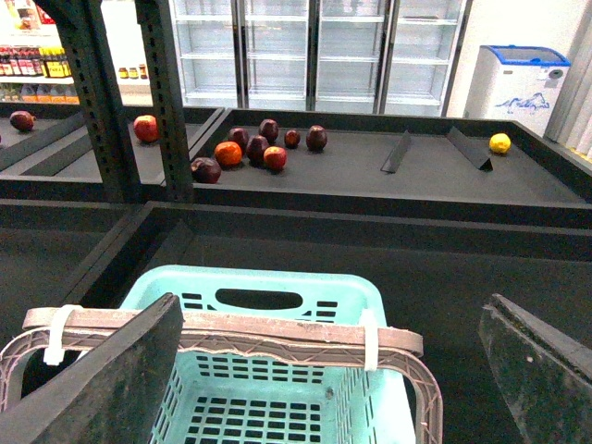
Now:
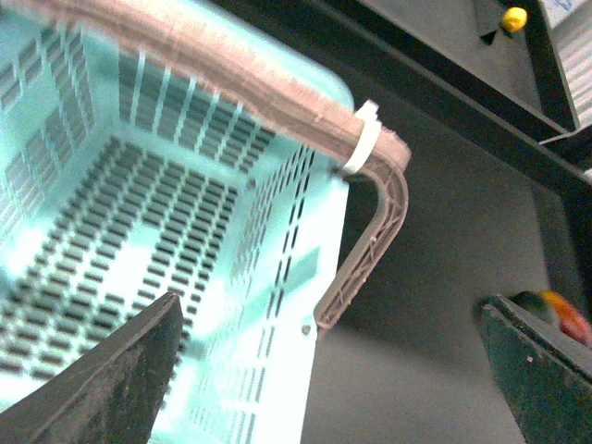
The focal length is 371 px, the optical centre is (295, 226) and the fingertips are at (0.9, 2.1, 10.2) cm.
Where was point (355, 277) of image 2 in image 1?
out of view
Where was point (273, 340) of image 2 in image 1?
out of view
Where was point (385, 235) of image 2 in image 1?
[434, 414]
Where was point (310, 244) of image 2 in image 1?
[388, 442]
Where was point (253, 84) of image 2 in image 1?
[270, 341]
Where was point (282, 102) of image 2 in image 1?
[295, 343]
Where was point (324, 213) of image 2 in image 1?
[390, 405]
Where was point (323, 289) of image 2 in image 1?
out of view
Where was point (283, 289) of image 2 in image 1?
out of view
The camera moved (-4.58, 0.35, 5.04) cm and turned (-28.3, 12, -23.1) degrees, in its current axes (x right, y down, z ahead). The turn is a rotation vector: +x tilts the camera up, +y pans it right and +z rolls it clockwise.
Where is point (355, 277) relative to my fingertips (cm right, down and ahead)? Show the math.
In image 1: out of view, so can't triangulate
Depth ≈ 22.5 cm
Right of the camera = (x - centre x) · depth / focal length = (355 - 295) · 22.5 / 371 = 3.6 cm
Down from the camera = (y - centre y) · depth / focal length = (277 - 226) · 22.5 / 371 = 3.1 cm
Offset = (right, down, depth) - fingertips = (3.6, 3.1, 22.5) - (0.9, 2.1, 10.2) = (2.7, 1.0, 12.3) cm
Would the fingertips close on that exact spot? no
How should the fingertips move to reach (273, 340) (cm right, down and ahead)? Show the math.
In image 1: out of view, so can't triangulate
Depth ≈ 27.5 cm
Right of the camera = (x - centre x) · depth / focal length = (273 - 295) · 27.5 / 371 = -1.6 cm
Down from the camera = (y - centre y) · depth / focal length = (340 - 226) · 27.5 / 371 = 8.5 cm
Offset = (right, down, depth) - fingertips = (-1.6, 8.5, 27.5) - (0.9, 2.1, 10.2) = (-2.5, 6.4, 17.3) cm
Would the fingertips close on that exact spot? no
